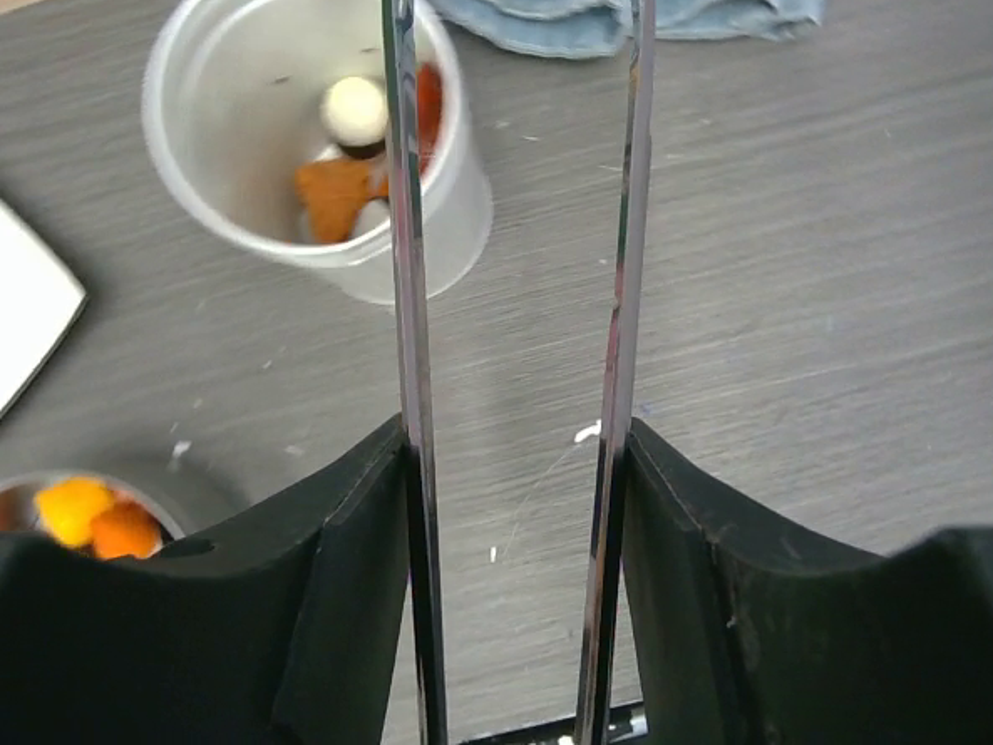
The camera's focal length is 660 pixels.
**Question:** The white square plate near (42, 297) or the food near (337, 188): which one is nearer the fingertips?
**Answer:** the food

